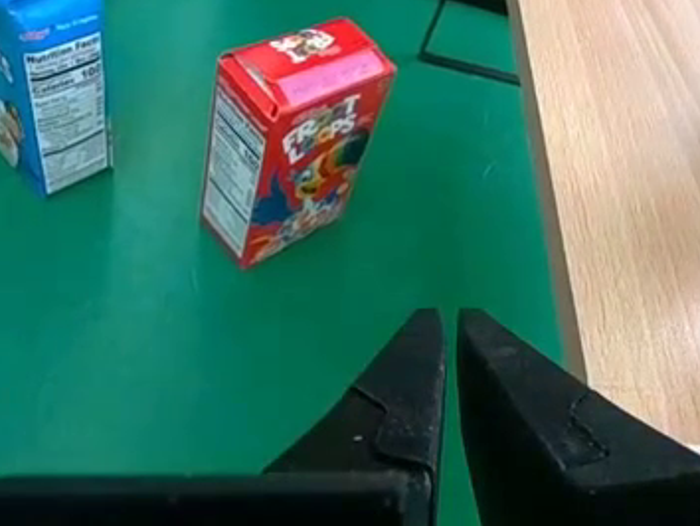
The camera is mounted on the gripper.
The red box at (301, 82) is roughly 0.08 metres across.
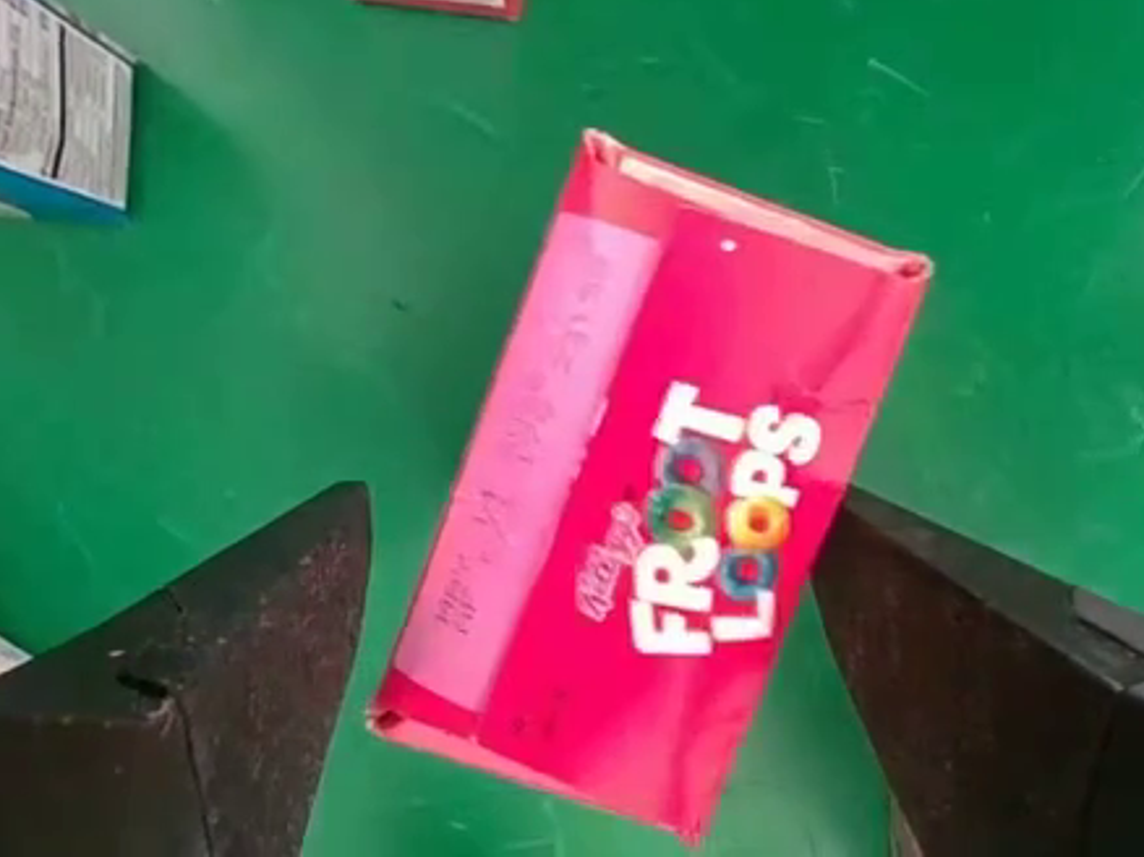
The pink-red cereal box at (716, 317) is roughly 0.04 metres across.
